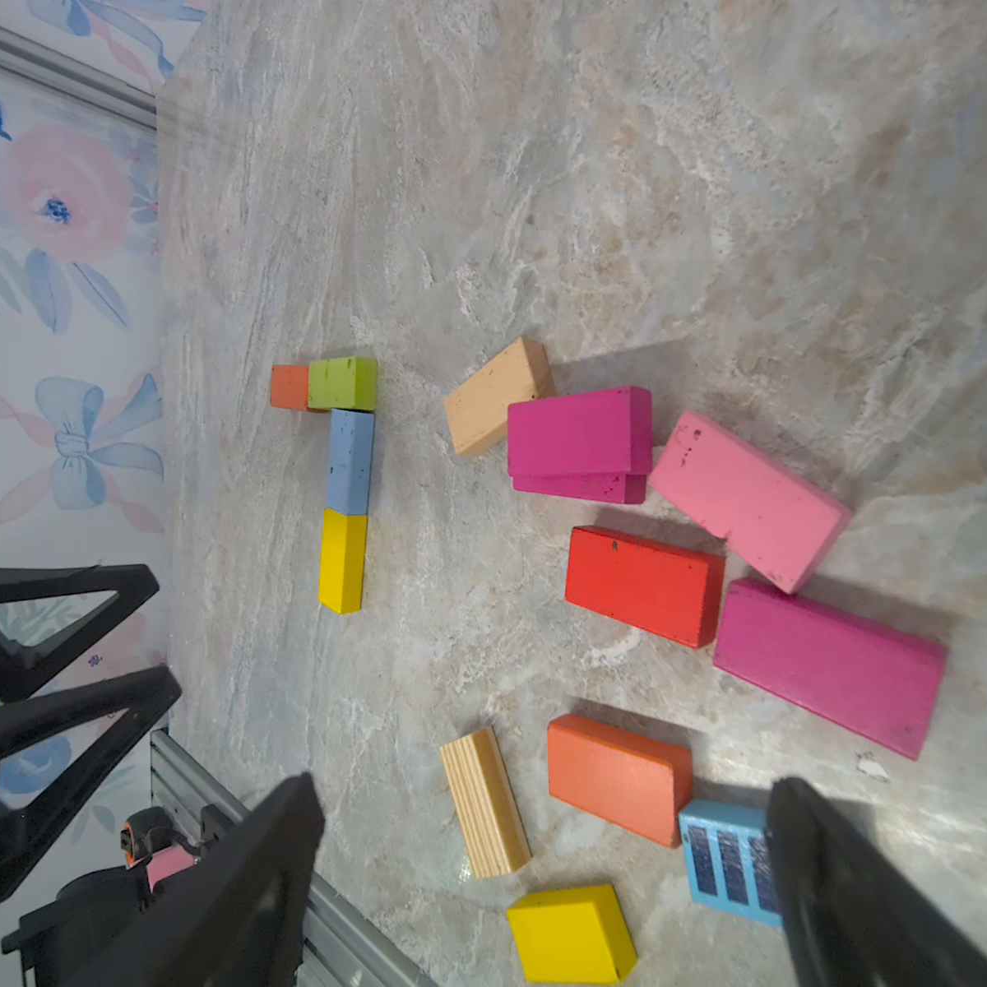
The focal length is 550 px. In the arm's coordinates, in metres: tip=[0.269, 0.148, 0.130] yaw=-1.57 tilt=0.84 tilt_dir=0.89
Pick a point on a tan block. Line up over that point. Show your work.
Tan block: at (513, 378)
Where the gripper would land: (776, 674)
Offset right in the picture ~ -0.116 m
Offset up in the picture ~ 0.103 m
Picture right, in the arm's axes = (cos(yaw), sin(yaw)) = (cos(-1.57), sin(-1.57)) = (0.001, -1.000)
Picture up, in the arm's axes = (-sin(yaw), cos(yaw)) = (1.000, 0.001)
Move = offset right * picture right + offset up * picture up = -0.116 * (0.001, -1.000) + 0.103 * (1.000, 0.001) = (0.103, 0.116) m
Target = tip + move = (0.269, 0.148) + (0.103, 0.116) = (0.372, 0.264) m
Length of the move = sqrt(0.103**2 + 0.116**2) = 0.155 m
Lined up before moving (within 0.02 m)? 0.155 >= 0.02, so no
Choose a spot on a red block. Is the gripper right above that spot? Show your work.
Red block: at (639, 581)
Where the gripper would land: (776, 674)
Offset right in the picture ~ -0.050 m
Offset up in the picture ~ 0.023 m
Picture right, in the arm's axes = (cos(yaw), sin(yaw)) = (cos(-1.57), sin(-1.57)) = (0.001, -1.000)
Picture up, in the arm's axes = (-sin(yaw), cos(yaw)) = (1.000, 0.001)
Move = offset right * picture right + offset up * picture up = -0.050 * (0.001, -1.000) + 0.023 * (1.000, 0.001) = (0.023, 0.050) m
Target = tip + move = (0.269, 0.148) + (0.023, 0.050) = (0.292, 0.198) m
Length of the move = sqrt(0.023**2 + 0.050**2) = 0.055 m
Lined up (within 0.02 m)? 0.055 >= 0.02, so no
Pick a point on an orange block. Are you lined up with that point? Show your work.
Orange block: at (623, 776)
Where the gripper would land: (776, 674)
Offset right in the picture ~ -0.059 m
Offset up in the picture ~ -0.048 m
Picture right, in the arm's axes = (cos(yaw), sin(yaw)) = (cos(-1.57), sin(-1.57)) = (0.001, -1.000)
Picture up, in the arm's axes = (-sin(yaw), cos(yaw)) = (1.000, 0.001)
Move = offset right * picture right + offset up * picture up = -0.059 * (0.001, -1.000) + (-0.048) * (1.000, 0.001) = (-0.048, 0.059) m
Target = tip + move = (0.269, 0.148) + (-0.048, 0.059) = (0.221, 0.207) m
Length of the move = sqrt((-0.048)**2 + 0.059**2) = 0.076 m
Lined up (within 0.02 m)? 0.076 >= 0.02, so no
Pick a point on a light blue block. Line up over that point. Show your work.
Light blue block: at (349, 423)
Where the gripper would land: (776, 674)
Offset right in the picture ~ -0.259 m
Offset up in the picture ~ 0.096 m
Picture right, in the arm's axes = (cos(yaw), sin(yaw)) = (cos(-1.57), sin(-1.57)) = (0.001, -1.000)
Picture up, in the arm's axes = (-sin(yaw), cos(yaw)) = (1.000, 0.001)
Move = offset right * picture right + offset up * picture up = -0.259 * (0.001, -1.000) + 0.096 * (1.000, 0.001) = (0.096, 0.259) m
Target = tip + move = (0.269, 0.148) + (0.096, 0.259) = (0.365, 0.407) m
Length of the move = sqrt(0.096**2 + 0.259**2) = 0.276 m
Lined up before moving (within 0.02 m)? 0.276 >= 0.02, so no
